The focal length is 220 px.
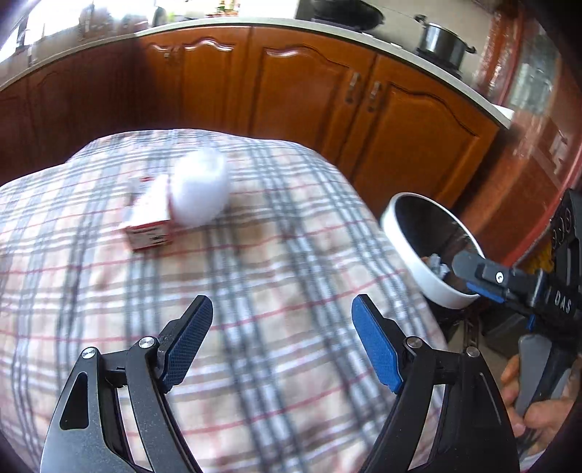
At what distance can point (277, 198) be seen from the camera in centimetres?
27.1

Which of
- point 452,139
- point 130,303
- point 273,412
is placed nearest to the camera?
point 273,412

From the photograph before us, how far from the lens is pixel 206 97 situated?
82.5 centimetres

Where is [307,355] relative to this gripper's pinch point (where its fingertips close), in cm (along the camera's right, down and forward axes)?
(2.1, 5.5, 2.5)

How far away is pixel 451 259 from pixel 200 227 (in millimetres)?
414

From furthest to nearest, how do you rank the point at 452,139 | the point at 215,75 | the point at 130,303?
the point at 215,75, the point at 452,139, the point at 130,303

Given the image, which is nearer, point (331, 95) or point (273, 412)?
point (273, 412)

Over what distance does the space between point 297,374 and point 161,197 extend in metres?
0.20

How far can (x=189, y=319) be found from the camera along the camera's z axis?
86 millimetres

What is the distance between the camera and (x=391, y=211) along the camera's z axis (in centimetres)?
27.0

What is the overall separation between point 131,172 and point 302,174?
0.802ft

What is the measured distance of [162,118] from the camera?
1.01 meters

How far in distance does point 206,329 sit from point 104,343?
11.0 cm

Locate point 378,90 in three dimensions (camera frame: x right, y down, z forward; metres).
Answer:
(0.303, -0.456, 0.530)

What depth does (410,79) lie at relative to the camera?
45.4cm

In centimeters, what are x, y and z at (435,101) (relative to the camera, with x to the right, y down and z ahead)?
(46.5, -41.2, 45.7)

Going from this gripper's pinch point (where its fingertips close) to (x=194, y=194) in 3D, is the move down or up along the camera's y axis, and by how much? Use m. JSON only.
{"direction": "up", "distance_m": 0.077}

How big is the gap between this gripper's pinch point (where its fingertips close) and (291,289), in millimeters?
65

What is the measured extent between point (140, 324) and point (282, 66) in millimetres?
825

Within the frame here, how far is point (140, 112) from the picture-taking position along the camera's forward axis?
106.7 cm

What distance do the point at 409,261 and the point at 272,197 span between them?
0.595 feet

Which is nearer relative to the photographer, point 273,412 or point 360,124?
point 273,412

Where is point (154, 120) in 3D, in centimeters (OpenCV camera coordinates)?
(-74.9, -70.5, 105.4)

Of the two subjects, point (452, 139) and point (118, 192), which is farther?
point (452, 139)

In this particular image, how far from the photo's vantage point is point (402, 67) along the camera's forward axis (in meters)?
0.44

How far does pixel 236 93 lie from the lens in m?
0.76

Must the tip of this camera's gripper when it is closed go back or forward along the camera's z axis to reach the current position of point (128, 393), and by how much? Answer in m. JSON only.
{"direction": "back", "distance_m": 0.026}
